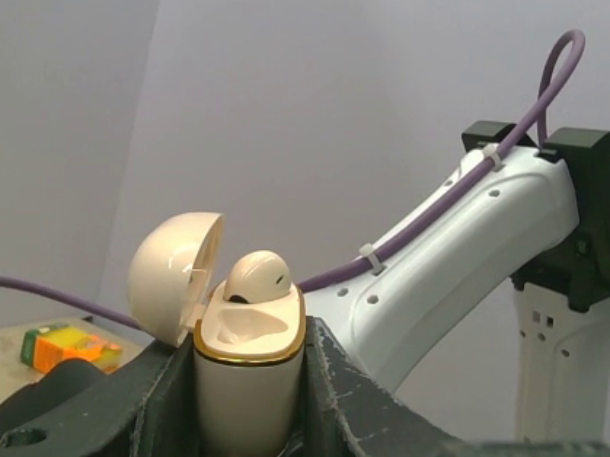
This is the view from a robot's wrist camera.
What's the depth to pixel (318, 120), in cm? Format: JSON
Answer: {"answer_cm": 87}
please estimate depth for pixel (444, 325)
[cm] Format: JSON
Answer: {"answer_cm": 30}
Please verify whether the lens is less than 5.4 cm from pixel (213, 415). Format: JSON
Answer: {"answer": false}
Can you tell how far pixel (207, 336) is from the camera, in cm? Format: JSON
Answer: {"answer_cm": 11}
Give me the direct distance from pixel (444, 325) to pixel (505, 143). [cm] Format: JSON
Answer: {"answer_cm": 11}
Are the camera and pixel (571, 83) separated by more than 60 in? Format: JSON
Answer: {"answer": false}
